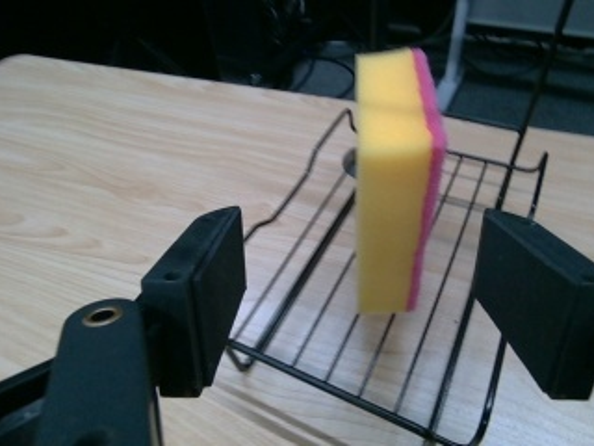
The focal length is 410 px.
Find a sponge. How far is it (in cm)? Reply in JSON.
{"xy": [401, 151], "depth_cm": 13.6}
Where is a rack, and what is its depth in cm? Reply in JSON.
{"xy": [385, 361], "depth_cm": 23.1}
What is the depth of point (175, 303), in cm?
6.9
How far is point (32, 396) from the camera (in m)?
0.06
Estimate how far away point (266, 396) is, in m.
0.22
